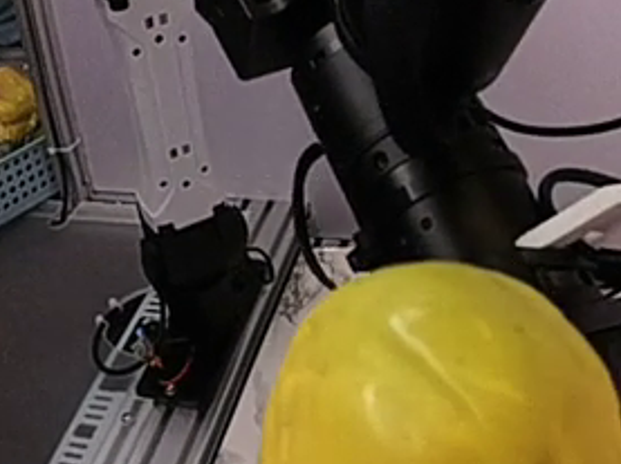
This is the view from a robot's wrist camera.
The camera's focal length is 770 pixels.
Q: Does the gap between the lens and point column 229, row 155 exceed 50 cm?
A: Yes.
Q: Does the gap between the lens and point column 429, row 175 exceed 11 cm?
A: Yes.
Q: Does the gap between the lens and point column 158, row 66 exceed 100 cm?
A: No.
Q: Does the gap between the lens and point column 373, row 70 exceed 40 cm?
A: No.
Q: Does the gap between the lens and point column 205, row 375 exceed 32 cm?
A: Yes.
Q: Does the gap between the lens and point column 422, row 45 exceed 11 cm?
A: Yes.
